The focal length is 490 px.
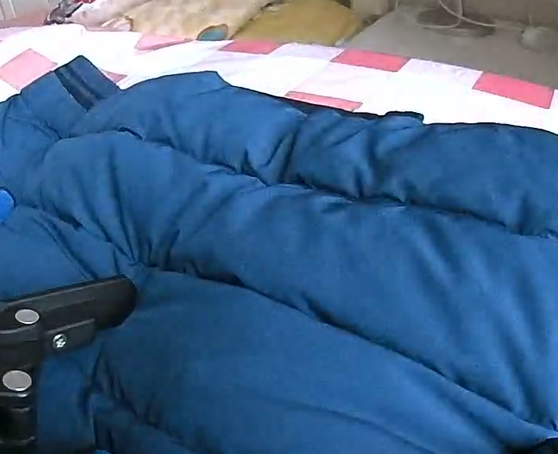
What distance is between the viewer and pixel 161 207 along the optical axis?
0.164 m

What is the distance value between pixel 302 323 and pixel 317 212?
0.034 metres

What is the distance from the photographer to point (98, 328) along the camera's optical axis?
141 mm

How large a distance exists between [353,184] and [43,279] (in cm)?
11.1

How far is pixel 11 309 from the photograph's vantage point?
4.80 inches

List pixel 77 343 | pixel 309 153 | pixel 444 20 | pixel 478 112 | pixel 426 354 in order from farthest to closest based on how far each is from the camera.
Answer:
pixel 444 20
pixel 478 112
pixel 309 153
pixel 77 343
pixel 426 354

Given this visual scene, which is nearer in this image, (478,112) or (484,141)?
(484,141)

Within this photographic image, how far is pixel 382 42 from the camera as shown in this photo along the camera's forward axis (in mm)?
784

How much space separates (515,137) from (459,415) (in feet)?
0.289

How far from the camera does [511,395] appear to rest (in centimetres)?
9.8

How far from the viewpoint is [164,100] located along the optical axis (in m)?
0.198

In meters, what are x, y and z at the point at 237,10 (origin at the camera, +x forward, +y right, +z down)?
(0.911, -0.089, -0.437)

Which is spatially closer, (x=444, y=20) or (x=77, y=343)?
(x=77, y=343)

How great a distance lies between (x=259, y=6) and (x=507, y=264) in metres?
0.968

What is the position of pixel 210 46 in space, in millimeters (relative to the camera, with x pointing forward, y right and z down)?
(435, -66, -171)

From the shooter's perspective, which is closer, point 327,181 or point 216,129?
point 327,181

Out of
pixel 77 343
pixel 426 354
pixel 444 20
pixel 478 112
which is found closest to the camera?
pixel 426 354

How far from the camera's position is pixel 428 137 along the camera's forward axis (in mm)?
145

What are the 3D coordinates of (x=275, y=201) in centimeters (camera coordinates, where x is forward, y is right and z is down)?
(14.7, -0.1, -0.8)

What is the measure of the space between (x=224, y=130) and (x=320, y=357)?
98mm

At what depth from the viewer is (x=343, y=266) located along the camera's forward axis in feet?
0.407

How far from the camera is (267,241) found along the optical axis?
13.6cm

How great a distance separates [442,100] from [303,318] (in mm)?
235
